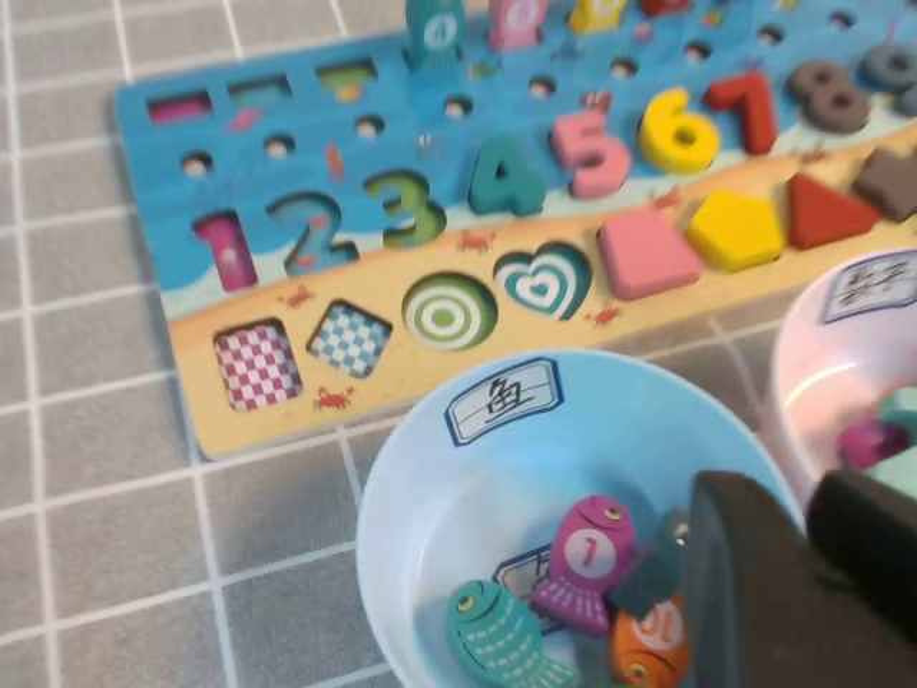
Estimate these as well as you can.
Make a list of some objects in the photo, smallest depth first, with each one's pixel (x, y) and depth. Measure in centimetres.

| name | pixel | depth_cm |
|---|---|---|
| teal toy fish | [497, 639] | 24.1 |
| orange toy fish | [654, 651] | 24.3 |
| purple toy fish | [593, 546] | 25.8 |
| light blue bowl | [479, 479] | 27.9 |
| pink square block | [644, 252] | 32.1 |
| wooden number puzzle board | [320, 255] | 32.2 |
| yellow pentagon block | [732, 232] | 32.9 |
| red triangle block | [820, 215] | 33.7 |
| pink number five | [602, 162] | 34.7 |
| yellow number six | [674, 139] | 35.8 |

